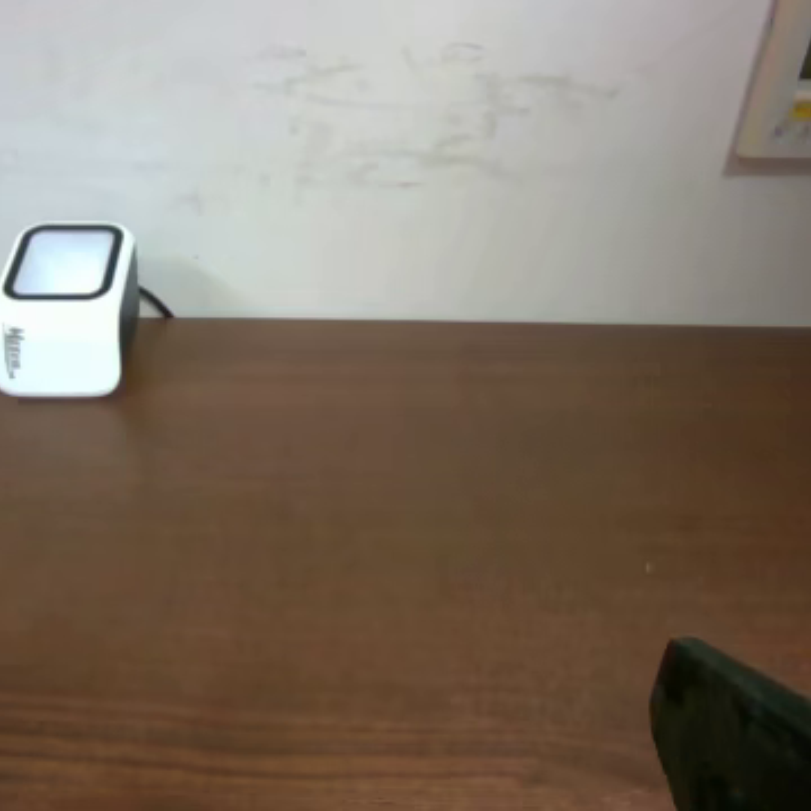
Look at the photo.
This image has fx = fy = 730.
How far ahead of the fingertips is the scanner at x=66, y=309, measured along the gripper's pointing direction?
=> 15 in more.
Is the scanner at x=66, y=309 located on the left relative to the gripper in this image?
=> yes
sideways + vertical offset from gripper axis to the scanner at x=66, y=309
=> Shift 6 in to the left and 3 in down.
